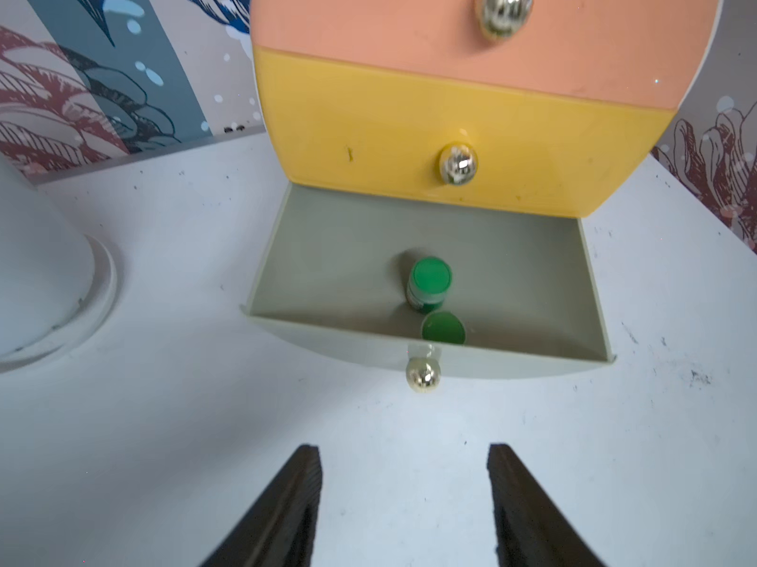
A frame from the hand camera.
Find the offset of the peach drawer at (401, 44) from the fingertip point, expressed in the gripper frame.
0.2 cm left, 11.1 cm up and 11.0 cm forward from the fingertips.
What is the fingertip distance to the open grey-green drawer at (593, 294)?
Estimated at 16.8 cm.
